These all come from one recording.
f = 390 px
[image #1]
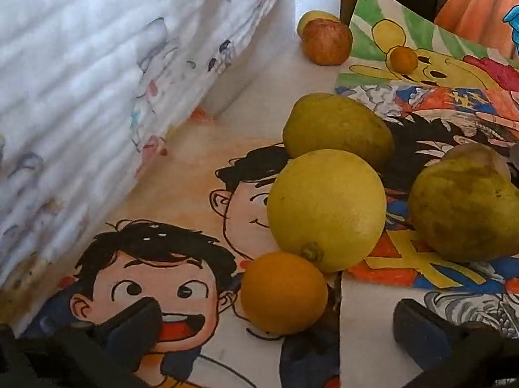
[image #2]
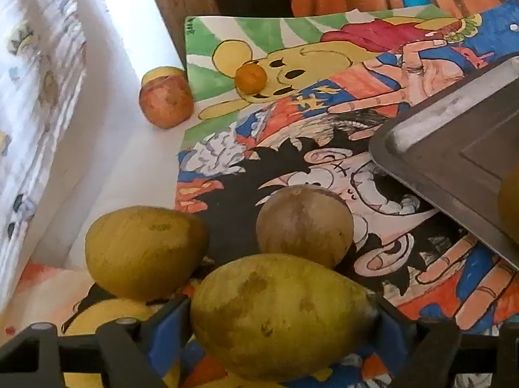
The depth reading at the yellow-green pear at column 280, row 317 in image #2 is five inches.
